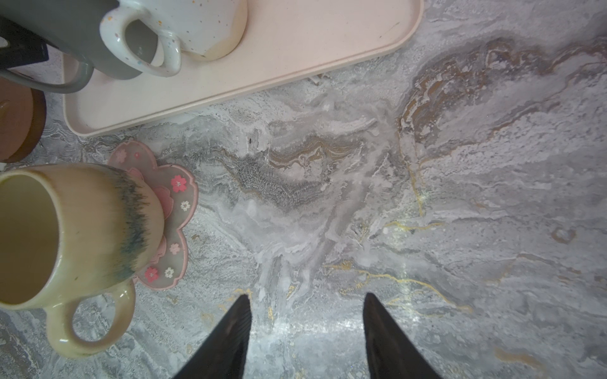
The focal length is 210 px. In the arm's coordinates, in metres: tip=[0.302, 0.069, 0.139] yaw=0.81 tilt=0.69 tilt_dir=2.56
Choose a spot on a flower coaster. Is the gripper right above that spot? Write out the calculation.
Flower coaster: at (177, 203)
Where the gripper would land: (318, 270)
Offset right in the image ≈ -0.146 m
Offset up in the image ≈ 0.059 m
Image right, in the arm's axes = (cos(yaw), sin(yaw)) = (cos(0.81), sin(0.81)) = (0.689, 0.724)
Image up, in the arm's axes = (-sin(yaw), cos(yaw)) = (-0.724, 0.689)
Move = offset right * image right + offset up * image up = -0.146 * (0.689, 0.724) + 0.059 * (-0.724, 0.689) = (-0.143, -0.065) m
Goal = tip + move = (0.302, 0.069) + (-0.143, -0.065) = (0.159, 0.004) m
Length of the move = sqrt((-0.143)^2 + (-0.065)^2) = 0.157 m
Lined up (within 0.02 m)? 0.157 >= 0.02, so no
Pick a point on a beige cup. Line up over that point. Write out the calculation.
Beige cup: at (65, 230)
Where the gripper would land: (318, 270)
Offset right in the image ≈ -0.151 m
Offset up in the image ≈ 0.032 m
Image right, in the arm's axes = (cos(yaw), sin(yaw)) = (cos(0.81), sin(0.81)) = (0.689, 0.724)
Image up, in the arm's axes = (-sin(yaw), cos(yaw)) = (-0.724, 0.689)
Move = offset right * image right + offset up * image up = -0.151 * (0.689, 0.724) + 0.032 * (-0.724, 0.689) = (-0.127, -0.087) m
Goal = tip + move = (0.302, 0.069) + (-0.127, -0.087) = (0.175, -0.018) m
Length of the move = sqrt((-0.127)^2 + (-0.087)^2) = 0.154 m
Lined up already (within 0.02 m)? 0.154 >= 0.02, so no
